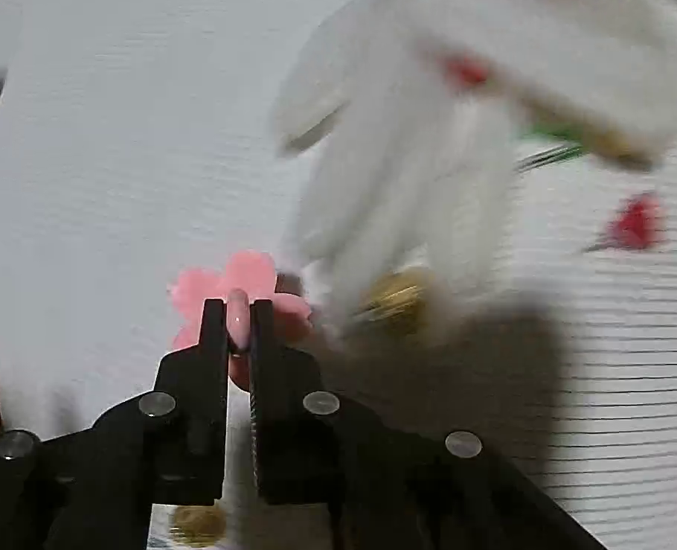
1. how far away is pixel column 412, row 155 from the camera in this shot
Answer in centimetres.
17.2
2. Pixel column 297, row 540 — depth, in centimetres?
15.1
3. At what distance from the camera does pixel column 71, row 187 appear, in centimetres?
20.6
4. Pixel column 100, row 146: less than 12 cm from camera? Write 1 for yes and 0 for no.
0
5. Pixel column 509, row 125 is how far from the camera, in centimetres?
18.0
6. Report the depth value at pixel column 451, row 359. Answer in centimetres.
16.2
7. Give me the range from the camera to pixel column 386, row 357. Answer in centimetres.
16.6
